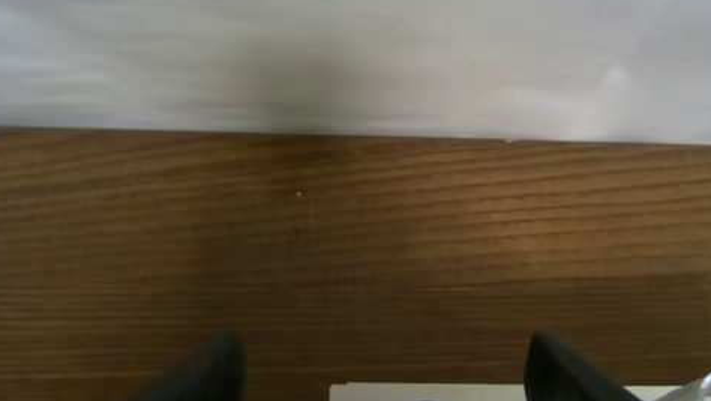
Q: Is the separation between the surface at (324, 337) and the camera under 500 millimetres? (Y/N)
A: Y
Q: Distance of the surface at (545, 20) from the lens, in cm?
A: About 19.8 centimetres
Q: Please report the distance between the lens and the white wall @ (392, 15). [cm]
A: About 19.9 centimetres
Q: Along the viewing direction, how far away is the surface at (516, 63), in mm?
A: About 220 millimetres
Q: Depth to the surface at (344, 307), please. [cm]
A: About 22.2 centimetres
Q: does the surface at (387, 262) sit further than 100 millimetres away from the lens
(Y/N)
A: Y
